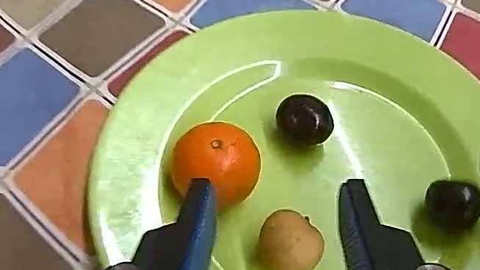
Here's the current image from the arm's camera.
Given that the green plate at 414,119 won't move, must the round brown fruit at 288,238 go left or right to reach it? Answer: right
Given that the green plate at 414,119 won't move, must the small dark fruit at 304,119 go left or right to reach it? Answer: right
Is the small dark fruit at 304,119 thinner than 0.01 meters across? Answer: No
